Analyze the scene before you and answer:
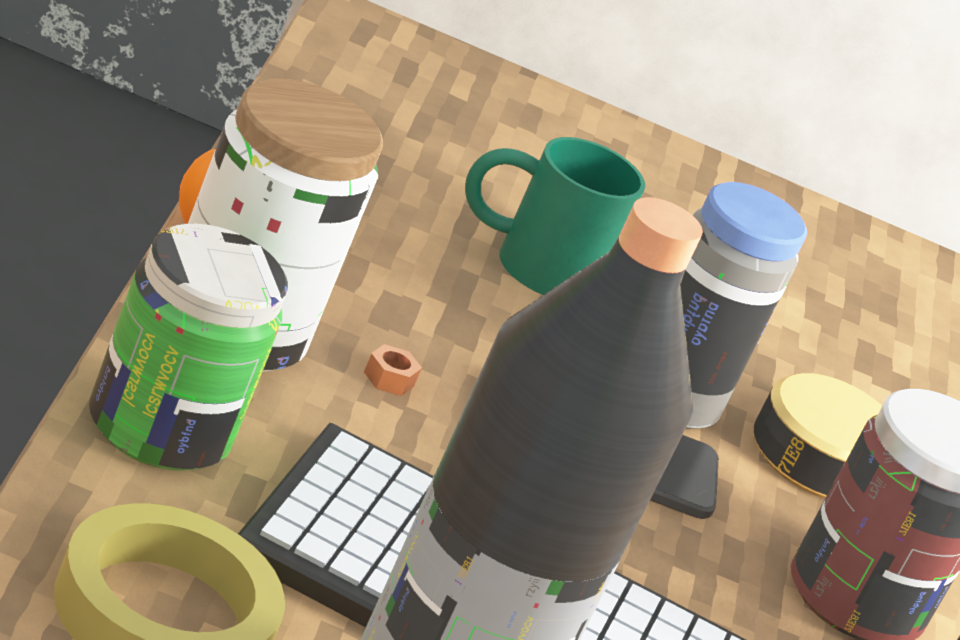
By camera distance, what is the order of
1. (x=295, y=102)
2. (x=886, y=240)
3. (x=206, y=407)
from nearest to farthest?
(x=206, y=407), (x=295, y=102), (x=886, y=240)

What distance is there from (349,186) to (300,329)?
0.09m

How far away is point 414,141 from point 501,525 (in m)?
0.67

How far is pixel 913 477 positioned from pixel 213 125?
6.729 feet

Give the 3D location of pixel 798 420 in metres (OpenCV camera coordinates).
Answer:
(0.183, 0.058, 1.597)

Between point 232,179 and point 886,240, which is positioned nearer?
point 232,179

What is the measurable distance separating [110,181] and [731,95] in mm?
1423

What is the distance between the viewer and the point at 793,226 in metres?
1.56

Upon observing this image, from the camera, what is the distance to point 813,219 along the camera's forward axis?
190.5 cm

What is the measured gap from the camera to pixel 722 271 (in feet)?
5.09

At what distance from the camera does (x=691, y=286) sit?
1.56 metres

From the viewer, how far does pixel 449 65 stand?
6.221 feet

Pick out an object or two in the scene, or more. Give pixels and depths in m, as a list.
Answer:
- can [811, 428]: 1.595 m
- jar [189, 347]: 1.351 m

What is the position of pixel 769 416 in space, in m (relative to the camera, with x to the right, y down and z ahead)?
(0.168, 0.056, 1.612)

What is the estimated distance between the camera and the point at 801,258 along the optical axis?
72.81 inches

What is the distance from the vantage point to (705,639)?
1.42 metres

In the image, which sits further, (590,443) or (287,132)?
(287,132)

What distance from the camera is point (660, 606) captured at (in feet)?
4.69
